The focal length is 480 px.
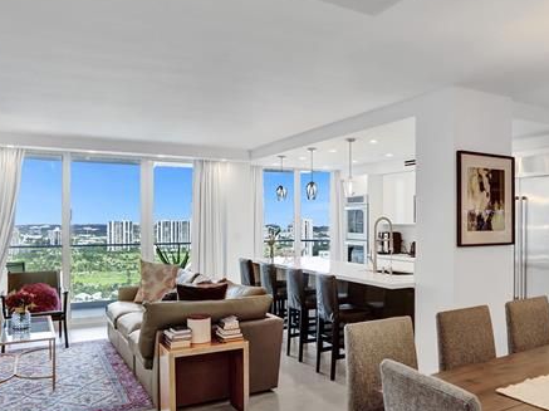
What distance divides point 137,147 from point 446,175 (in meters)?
4.91

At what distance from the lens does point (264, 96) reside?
471 cm

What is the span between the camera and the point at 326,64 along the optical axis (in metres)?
3.67

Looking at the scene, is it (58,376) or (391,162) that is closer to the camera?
(58,376)

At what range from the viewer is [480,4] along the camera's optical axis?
8.19 feet

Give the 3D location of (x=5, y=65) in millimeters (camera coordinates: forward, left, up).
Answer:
(4150, 1980, 1050)

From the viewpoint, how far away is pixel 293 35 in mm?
3133

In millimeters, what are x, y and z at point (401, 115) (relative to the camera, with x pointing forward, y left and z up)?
(4651, -1263, 890)

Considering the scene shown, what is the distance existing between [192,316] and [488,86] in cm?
313

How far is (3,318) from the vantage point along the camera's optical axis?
16.9 feet

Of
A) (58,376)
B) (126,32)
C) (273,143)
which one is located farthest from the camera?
(273,143)

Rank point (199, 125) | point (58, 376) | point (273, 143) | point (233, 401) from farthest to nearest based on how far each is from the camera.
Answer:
1. point (273, 143)
2. point (199, 125)
3. point (58, 376)
4. point (233, 401)

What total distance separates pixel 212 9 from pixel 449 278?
275 centimetres

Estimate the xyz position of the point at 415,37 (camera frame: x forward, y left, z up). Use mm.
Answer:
(3006, -905, 1073)

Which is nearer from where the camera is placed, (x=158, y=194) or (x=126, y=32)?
(x=126, y=32)

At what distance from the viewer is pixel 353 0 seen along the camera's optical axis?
251cm

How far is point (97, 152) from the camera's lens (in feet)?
24.3

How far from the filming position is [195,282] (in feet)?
20.2

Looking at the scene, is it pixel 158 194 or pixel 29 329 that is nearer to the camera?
pixel 29 329

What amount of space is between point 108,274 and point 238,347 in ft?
14.7

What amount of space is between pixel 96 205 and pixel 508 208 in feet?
19.4

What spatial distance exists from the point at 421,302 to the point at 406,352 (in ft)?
6.50

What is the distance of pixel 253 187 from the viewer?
8.50 metres
